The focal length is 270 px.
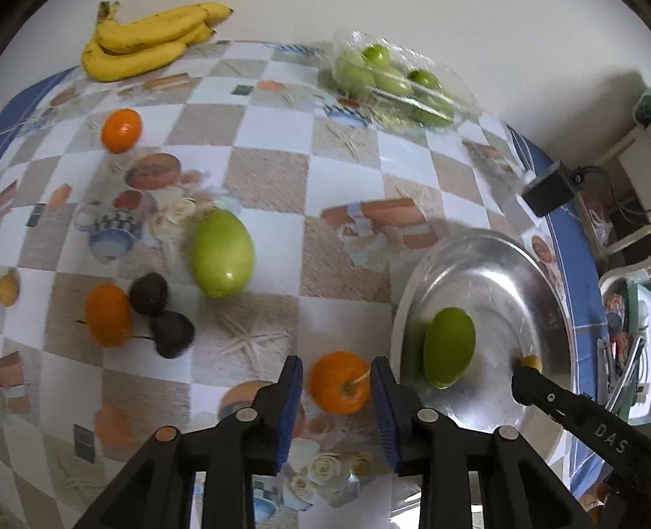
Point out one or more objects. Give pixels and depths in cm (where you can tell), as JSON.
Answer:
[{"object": "big green fruit", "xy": [222, 252], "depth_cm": 14.0}, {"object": "orange fruit", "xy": [340, 382], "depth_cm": 12.5}, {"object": "worktop", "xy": [267, 174], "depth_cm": 20.6}, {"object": "bananas", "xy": [151, 39]}]

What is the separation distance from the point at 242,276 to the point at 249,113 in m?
0.175

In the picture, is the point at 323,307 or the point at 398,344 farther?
the point at 323,307

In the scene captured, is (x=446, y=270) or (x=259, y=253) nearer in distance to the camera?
(x=259, y=253)

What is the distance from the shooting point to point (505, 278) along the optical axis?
228 mm

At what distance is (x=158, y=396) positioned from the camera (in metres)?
0.130

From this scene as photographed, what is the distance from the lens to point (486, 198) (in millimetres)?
277

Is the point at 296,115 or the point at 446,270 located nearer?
the point at 446,270

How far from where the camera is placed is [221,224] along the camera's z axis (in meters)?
0.149

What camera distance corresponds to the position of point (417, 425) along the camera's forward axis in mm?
67

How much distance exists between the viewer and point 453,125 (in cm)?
28.3

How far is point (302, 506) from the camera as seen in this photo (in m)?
0.122

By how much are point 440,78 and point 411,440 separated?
43.9 centimetres

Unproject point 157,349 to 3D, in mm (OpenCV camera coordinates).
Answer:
(-96, 45, 128)

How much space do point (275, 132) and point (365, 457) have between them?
0.881 ft

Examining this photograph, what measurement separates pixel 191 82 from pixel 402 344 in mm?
336

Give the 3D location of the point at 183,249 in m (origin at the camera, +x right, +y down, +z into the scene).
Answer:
(-0.097, -0.012, 0.169)

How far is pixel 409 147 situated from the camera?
10.47 inches
